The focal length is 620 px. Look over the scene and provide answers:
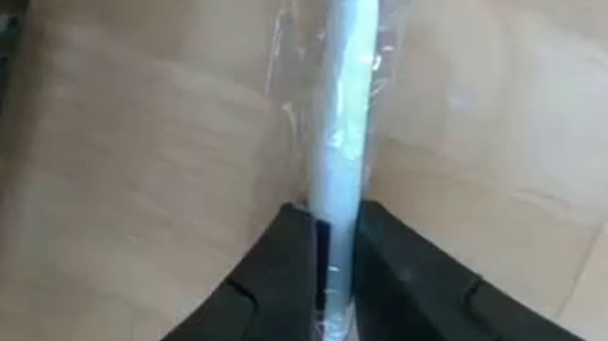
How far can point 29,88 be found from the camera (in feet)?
0.353

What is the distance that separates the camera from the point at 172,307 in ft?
0.378

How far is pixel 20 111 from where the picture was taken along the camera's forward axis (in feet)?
0.357

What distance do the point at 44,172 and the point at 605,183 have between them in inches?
3.84

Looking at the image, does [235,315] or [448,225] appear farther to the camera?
[448,225]

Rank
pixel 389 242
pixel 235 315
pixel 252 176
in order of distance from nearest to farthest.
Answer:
pixel 235 315 → pixel 389 242 → pixel 252 176

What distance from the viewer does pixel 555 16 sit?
3.89 inches

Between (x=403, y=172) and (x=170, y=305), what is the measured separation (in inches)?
1.94

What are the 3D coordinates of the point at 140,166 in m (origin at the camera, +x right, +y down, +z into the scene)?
(-0.030, -0.001, 0.109)

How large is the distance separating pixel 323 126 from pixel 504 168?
0.102 ft

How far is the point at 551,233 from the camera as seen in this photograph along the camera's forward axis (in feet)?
0.351

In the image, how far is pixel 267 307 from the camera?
68mm

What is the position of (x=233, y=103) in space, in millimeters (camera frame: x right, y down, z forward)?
(-12, -12, 106)

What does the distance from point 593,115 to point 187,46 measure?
6.8 cm

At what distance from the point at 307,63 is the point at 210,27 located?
18mm

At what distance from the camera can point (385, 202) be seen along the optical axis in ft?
0.353

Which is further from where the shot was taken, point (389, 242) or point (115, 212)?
point (115, 212)

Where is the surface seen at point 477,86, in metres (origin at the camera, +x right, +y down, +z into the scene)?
(0.028, -0.014, 0.102)

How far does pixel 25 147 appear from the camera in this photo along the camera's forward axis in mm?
110

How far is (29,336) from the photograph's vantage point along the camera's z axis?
11.9 cm

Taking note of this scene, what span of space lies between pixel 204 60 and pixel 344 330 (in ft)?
0.171

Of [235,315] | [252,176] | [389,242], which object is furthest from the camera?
[252,176]

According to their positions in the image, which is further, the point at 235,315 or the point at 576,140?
the point at 576,140
